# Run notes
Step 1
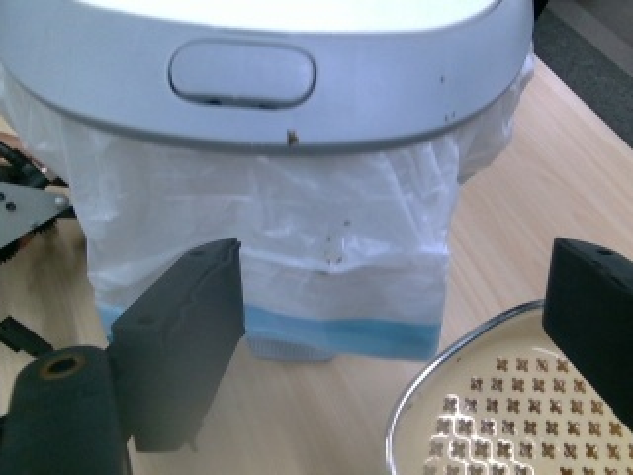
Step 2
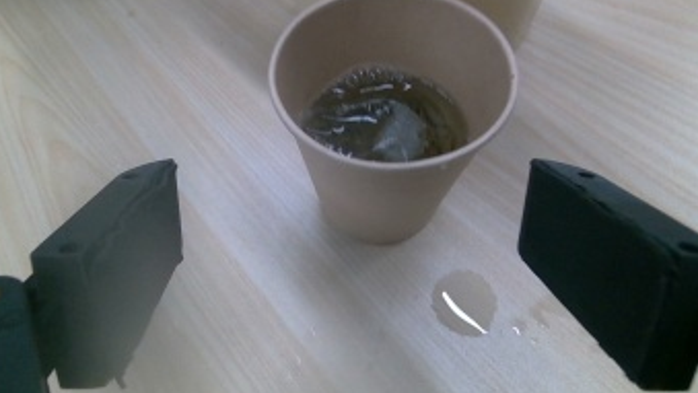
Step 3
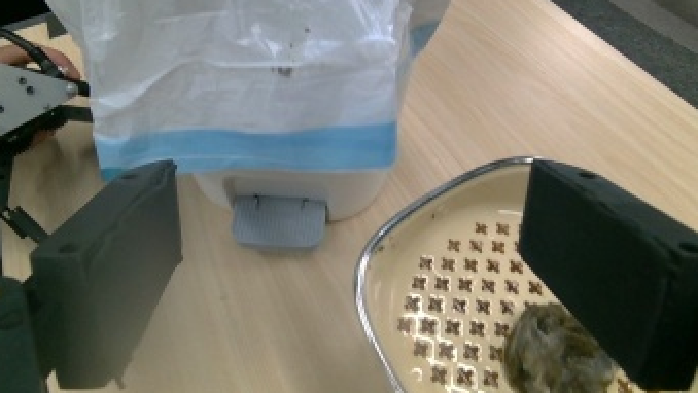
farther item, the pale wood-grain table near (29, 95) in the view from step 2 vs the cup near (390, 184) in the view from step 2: the pale wood-grain table
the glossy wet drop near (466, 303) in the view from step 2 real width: 25mm
